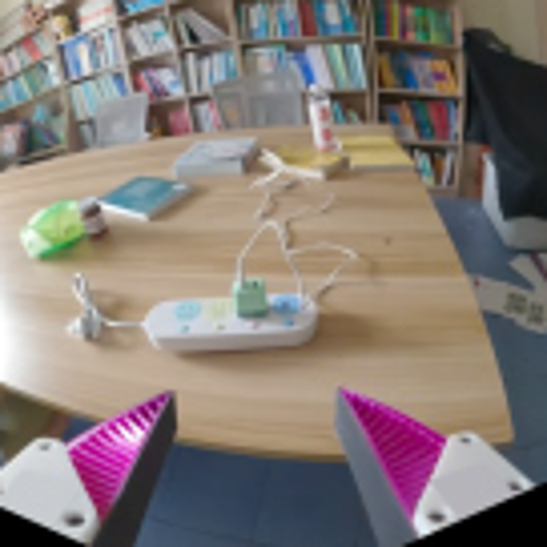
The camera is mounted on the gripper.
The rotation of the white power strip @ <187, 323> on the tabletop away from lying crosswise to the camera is 3°.
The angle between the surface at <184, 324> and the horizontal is 1°.
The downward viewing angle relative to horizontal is 38°.
